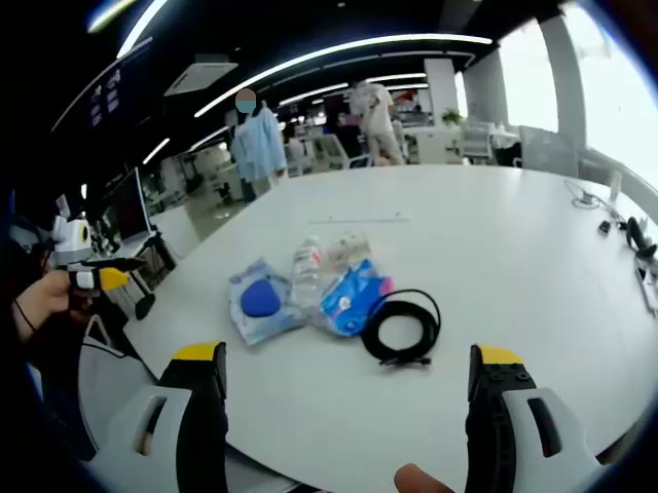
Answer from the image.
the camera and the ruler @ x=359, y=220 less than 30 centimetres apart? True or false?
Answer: False
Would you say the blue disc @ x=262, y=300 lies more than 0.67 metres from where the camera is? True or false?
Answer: False
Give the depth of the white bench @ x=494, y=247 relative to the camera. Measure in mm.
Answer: Approx. 385 millimetres
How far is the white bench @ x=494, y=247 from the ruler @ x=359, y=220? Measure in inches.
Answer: Approx. 14 inches
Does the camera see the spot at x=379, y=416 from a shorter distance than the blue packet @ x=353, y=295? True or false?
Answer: True
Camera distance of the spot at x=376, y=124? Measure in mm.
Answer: Approx. 2013 millimetres
